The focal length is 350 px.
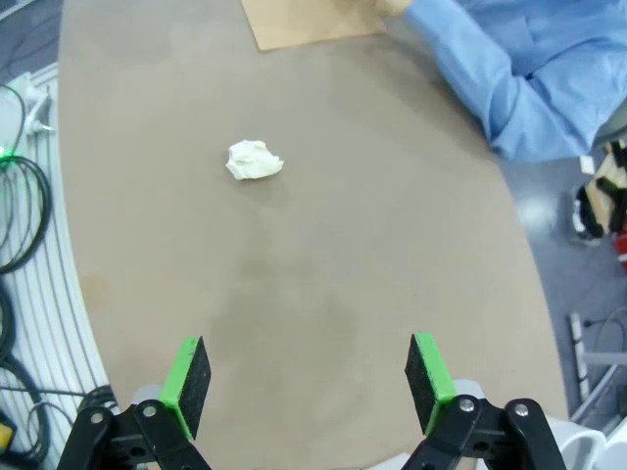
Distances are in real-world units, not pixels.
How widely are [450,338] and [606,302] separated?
186.3 cm

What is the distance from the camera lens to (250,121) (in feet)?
1.415

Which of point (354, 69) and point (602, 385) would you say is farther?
point (602, 385)

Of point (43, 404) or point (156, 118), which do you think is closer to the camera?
point (156, 118)

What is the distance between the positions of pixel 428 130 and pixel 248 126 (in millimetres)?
246

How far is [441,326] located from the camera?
423 mm

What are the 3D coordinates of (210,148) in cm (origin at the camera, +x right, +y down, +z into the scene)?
(-12.8, -11.8, 41.9)

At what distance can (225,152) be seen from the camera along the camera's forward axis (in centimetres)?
42.0

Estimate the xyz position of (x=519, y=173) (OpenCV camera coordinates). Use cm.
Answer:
(100.8, -34.1, 151.7)

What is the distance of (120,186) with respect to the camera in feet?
1.298

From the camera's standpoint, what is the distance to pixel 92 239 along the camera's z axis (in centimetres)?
38.1

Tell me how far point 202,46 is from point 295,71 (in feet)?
0.471

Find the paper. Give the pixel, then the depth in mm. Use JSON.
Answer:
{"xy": [253, 160], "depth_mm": 415}

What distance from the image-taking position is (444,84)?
1.590 ft

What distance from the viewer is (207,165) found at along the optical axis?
16.32 inches

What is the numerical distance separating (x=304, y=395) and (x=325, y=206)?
0.225 metres

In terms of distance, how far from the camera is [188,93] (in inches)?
16.80

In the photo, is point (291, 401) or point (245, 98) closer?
point (291, 401)
